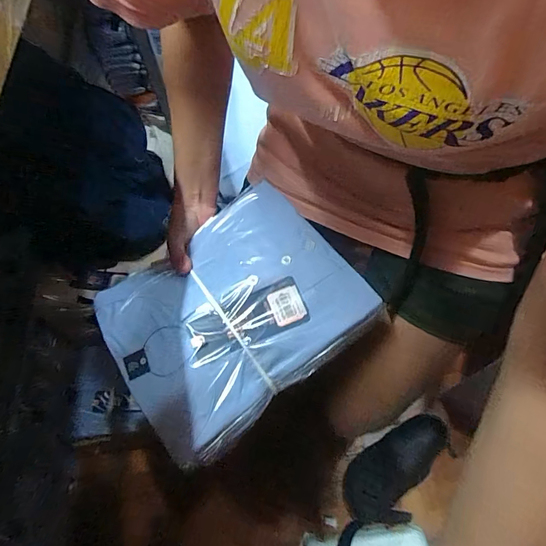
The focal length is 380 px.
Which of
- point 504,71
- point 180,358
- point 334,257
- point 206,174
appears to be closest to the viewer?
point 504,71

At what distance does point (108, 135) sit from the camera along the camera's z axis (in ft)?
2.632

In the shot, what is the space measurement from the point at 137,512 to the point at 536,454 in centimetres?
88.5

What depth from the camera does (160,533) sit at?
32.82 inches

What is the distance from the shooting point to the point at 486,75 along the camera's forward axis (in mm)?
174

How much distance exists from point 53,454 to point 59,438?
3.3 centimetres

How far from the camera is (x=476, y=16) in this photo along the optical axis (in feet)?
0.526

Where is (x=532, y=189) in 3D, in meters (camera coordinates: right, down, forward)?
(0.247, -0.079, 0.360)

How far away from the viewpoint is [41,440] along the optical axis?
2.602 feet

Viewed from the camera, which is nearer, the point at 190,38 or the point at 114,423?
the point at 190,38

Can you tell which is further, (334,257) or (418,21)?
(334,257)

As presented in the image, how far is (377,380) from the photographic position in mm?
496

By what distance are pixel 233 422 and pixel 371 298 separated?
18.5cm

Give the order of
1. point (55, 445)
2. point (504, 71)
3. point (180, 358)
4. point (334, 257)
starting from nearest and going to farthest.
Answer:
point (504, 71) < point (180, 358) < point (334, 257) < point (55, 445)

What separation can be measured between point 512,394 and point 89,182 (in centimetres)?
82.5

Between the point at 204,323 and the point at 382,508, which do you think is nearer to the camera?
the point at 204,323

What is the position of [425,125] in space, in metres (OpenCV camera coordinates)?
(0.085, -0.082, 0.211)

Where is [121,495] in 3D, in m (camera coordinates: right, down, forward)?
(-0.341, 0.502, 0.852)

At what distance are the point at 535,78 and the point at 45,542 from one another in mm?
1002

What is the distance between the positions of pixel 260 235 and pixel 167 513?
2.529 ft

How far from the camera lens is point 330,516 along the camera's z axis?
0.808 metres

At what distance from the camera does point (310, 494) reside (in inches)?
34.69

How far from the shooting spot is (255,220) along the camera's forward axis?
1.426 ft
